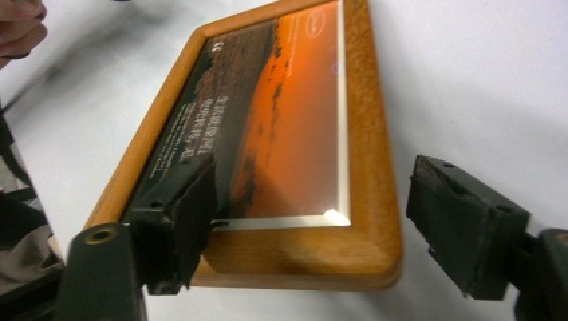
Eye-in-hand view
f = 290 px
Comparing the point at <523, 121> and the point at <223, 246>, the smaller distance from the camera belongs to the point at <223, 246>.
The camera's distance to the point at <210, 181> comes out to 91 millimetres.
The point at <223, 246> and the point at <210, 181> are 20 millimetres apart.
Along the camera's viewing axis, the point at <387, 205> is 91 millimetres out.
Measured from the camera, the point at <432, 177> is 83 millimetres away.
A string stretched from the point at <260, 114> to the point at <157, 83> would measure 148 millimetres.
